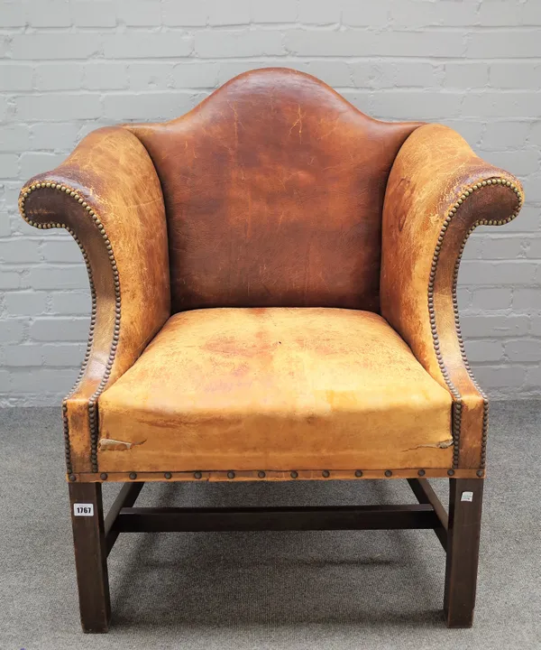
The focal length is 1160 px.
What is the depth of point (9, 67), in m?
2.591
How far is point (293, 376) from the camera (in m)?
1.905
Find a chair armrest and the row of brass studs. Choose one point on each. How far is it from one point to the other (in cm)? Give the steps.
Chair armrest: at (435, 257), depth ≈ 198.9 cm
Row of brass studs: at (262, 476), depth ≈ 189.3 cm
Offset across the image ≈ 46.5 cm
Depth offset = 198.9 − 189.3 = 9.6 cm
Total distance = √(offset across the image² + depth offset²) = √(46.5² + 9.6²) = 47.5 cm
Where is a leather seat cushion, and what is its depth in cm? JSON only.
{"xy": [274, 397], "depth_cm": 186.7}
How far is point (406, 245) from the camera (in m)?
2.088
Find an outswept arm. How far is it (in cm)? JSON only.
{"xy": [111, 259], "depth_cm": 197.4}
